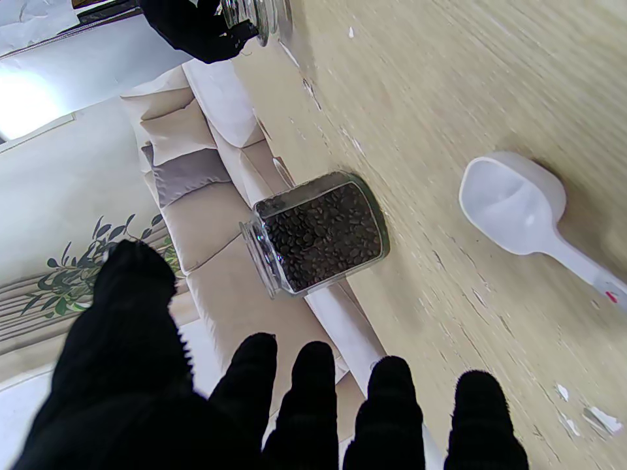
Q1. What's the camera depth reading for the point at (298, 53) in cm? Round it. Write numbers in words.
A1. forty-two centimetres

Q2. What's the camera's distance to the point at (72, 188) in cm? Round it. Write numbers in words.
A2. ninety-five centimetres

Q3. How much farther into the scene does the point at (311, 234) lie than the point at (550, 302) in cm? Round it. Write numbers in words.
A3. sixteen centimetres

Q4. From where the camera sits, does the point at (436, 408) lie nearer than the point at (270, 211)? True or false?
A4. false

Q5. How far away does the point at (221, 337) sit from the point where this was shot in cm? Round it. Write numbers in words.
A5. seventy centimetres

Q6. The point at (298, 53) is how far from the point at (550, 302) in cm? Round it. Write numbers in words.
A6. thirty-seven centimetres

